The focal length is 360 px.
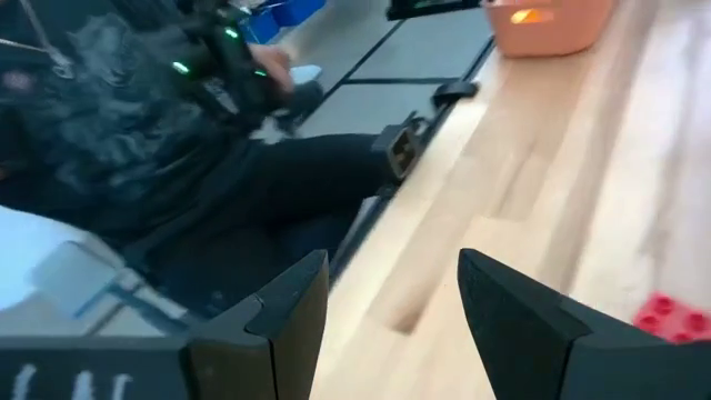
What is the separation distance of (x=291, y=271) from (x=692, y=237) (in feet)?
1.002

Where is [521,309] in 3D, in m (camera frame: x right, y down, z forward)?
(0.032, 0.021, 0.071)

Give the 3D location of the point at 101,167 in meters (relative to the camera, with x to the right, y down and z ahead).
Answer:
(-0.380, -0.052, 0.530)

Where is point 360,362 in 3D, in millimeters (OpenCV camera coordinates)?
(2, 128, 287)

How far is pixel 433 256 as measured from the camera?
330 mm

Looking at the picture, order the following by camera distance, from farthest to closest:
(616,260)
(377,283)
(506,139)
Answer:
1. (506,139)
2. (377,283)
3. (616,260)

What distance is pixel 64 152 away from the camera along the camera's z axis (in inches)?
19.76

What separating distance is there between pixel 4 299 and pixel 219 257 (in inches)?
44.54

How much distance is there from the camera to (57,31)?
484 millimetres

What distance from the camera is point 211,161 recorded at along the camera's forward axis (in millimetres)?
653

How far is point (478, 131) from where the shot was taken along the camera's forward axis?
428 mm

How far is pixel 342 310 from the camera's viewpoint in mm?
327

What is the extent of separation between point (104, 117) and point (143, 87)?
2.74 inches

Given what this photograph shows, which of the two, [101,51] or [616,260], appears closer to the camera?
[616,260]

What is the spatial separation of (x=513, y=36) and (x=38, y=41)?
0.630 m

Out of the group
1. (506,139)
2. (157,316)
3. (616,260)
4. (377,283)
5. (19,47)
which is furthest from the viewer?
(157,316)

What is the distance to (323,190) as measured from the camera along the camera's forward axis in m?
0.725

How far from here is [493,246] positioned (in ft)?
1.026

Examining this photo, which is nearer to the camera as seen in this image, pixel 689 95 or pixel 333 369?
pixel 333 369

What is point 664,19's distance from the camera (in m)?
0.433

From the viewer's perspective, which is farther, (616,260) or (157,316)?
(157,316)

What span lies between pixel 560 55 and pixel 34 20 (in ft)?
2.268

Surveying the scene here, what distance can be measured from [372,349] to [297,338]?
0.238m
